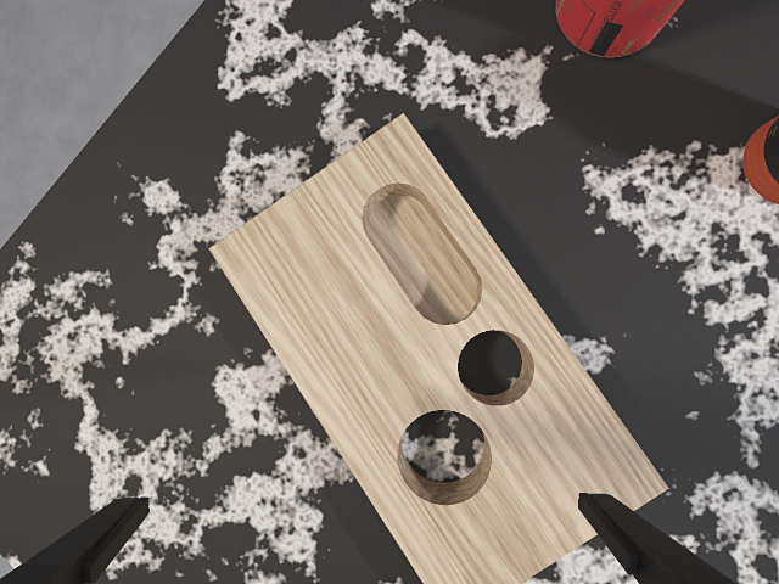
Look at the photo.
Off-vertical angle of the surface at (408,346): 90 degrees
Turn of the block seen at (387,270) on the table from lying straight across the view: 56 degrees
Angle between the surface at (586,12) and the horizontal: 90 degrees
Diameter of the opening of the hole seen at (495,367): 3.3 centimetres
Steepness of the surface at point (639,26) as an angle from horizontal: 90 degrees
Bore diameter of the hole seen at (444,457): 4.0 centimetres
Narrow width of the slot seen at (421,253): 3.2 centimetres
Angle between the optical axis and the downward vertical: 6 degrees
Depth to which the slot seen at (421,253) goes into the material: 2.2 centimetres
